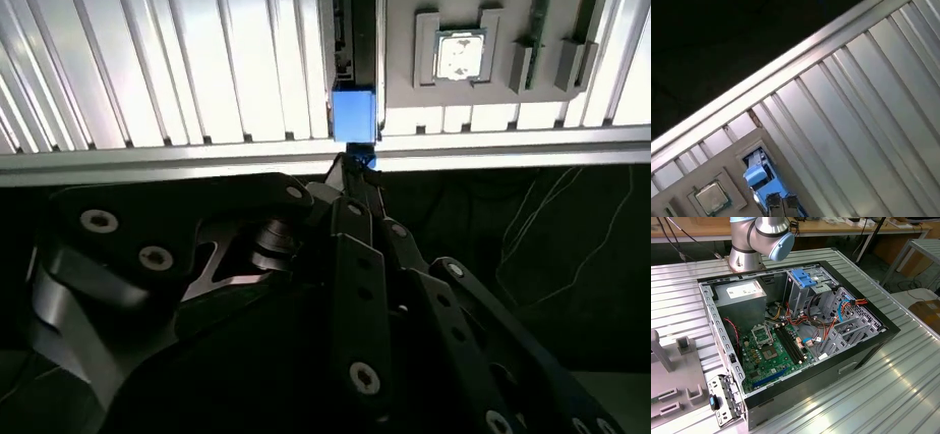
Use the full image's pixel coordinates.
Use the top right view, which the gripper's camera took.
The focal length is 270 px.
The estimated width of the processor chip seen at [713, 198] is 3cm.
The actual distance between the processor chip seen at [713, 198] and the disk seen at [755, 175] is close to 16cm.
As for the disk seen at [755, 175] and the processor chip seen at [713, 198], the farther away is the processor chip.
